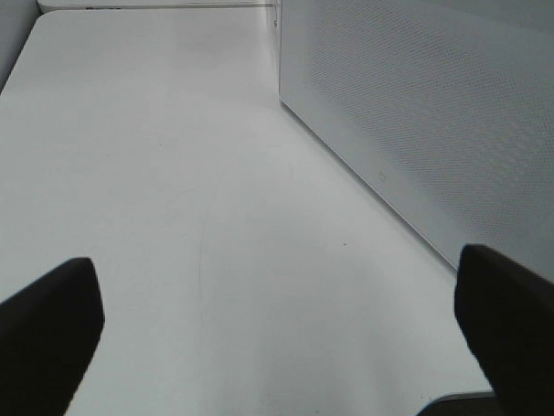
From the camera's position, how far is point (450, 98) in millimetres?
309

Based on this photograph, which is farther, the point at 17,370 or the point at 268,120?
the point at 268,120

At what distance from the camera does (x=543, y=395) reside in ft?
0.297

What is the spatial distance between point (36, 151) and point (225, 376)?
12.38 inches

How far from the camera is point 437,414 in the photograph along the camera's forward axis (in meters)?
0.318

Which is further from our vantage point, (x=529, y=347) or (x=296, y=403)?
(x=296, y=403)

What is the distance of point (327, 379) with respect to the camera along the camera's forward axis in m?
0.329

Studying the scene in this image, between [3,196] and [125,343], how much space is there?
20.7cm

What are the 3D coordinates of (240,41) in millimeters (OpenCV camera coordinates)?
(-49, -227, 609)

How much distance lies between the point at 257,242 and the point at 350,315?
10.2cm

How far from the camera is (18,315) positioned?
89mm

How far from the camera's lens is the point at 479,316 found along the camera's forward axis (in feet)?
0.370

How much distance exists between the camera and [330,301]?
36.7 centimetres

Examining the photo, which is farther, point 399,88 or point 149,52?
point 149,52

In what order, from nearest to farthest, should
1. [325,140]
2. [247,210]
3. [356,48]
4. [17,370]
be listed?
[17,370] → [356,48] → [247,210] → [325,140]

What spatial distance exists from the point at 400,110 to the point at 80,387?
0.312 m

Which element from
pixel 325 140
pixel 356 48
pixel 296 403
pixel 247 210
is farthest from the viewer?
pixel 325 140

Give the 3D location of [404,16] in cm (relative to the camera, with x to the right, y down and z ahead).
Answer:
(8.9, -13.4, 31.2)

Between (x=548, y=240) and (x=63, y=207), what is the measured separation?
1.305 ft

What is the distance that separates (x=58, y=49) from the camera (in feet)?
1.945

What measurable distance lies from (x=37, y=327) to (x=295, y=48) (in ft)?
1.333

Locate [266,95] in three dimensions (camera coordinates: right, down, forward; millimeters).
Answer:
(-13, -135, 536)

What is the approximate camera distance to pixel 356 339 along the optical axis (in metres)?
0.347
